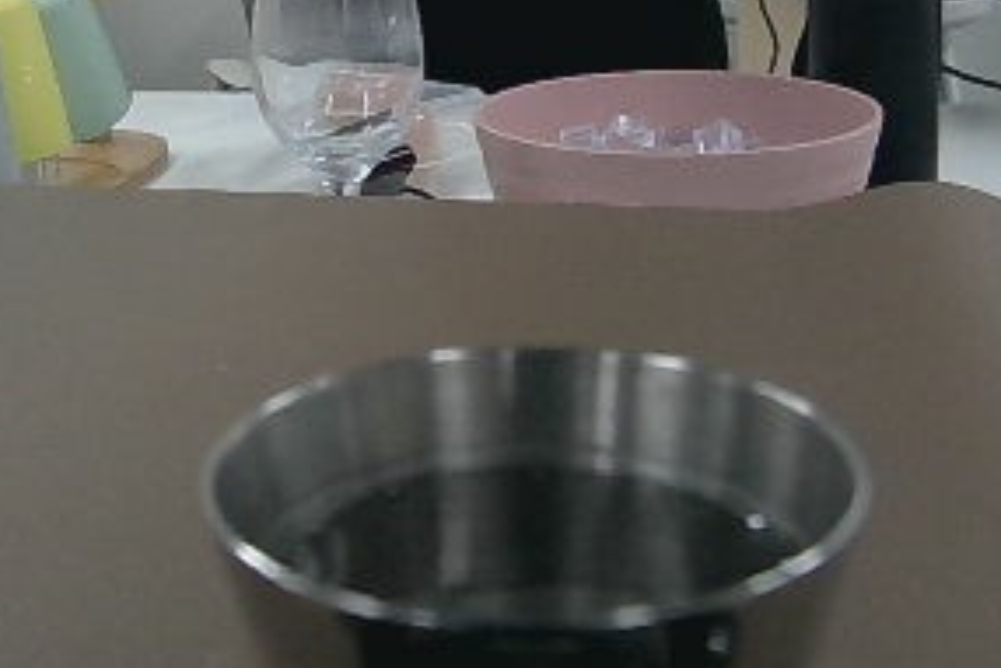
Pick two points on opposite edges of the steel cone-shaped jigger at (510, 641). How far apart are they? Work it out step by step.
Actual span ≈ 4.6 cm
Opposite edges: (253, 641), (810, 641)
Span in the image = 810 − 253 = 557 px
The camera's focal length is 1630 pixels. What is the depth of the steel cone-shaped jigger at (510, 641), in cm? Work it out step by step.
Depth = focal length × actual span / span in the image = 1630 × 4.6 / 557 = 13.5 cm
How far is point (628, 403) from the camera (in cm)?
13.7
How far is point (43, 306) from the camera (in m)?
0.523
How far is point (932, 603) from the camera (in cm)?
32.0
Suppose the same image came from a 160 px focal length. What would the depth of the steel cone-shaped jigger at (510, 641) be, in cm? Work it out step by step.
Depth = focal length × actual span / span in the image = 160 × 4.6 / 557 = 1.3 cm
